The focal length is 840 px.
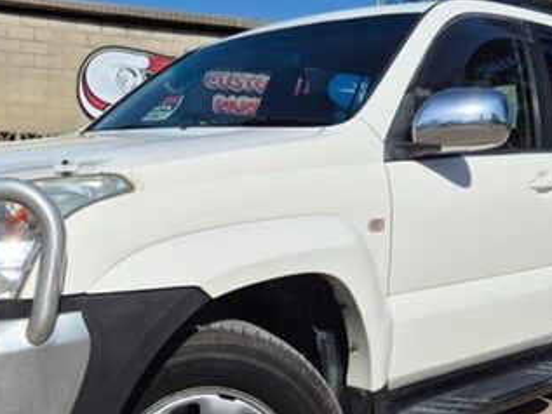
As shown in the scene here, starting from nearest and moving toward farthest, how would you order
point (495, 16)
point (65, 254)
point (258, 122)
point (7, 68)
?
point (65, 254) → point (258, 122) → point (495, 16) → point (7, 68)

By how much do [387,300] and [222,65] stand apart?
1.38 meters

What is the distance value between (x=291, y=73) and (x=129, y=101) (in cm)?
90

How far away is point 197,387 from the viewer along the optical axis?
2145mm

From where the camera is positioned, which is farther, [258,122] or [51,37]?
[51,37]

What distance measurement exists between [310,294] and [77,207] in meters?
0.96

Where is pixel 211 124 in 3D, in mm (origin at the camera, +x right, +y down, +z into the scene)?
(-239, -302, 3081)

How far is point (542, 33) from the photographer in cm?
383

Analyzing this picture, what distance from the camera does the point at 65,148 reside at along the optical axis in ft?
8.84

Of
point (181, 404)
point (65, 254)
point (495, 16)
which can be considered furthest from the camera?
point (495, 16)

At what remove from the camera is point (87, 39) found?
12928 mm

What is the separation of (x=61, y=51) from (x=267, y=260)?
11287mm

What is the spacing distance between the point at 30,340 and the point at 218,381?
1.91 feet

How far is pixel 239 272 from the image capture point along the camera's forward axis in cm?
217

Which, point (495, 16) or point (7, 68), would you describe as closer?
point (495, 16)

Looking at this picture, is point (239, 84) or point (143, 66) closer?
point (239, 84)

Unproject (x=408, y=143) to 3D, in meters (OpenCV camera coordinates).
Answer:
(0.43, -0.21, 2.82)

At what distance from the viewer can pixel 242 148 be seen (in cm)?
237

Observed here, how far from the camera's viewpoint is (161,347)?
197cm

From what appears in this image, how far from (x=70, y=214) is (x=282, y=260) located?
2.09 feet

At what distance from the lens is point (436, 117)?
2.72 meters

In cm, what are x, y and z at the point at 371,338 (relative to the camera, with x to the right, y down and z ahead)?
(29, 40, 258)

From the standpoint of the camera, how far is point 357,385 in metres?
2.61
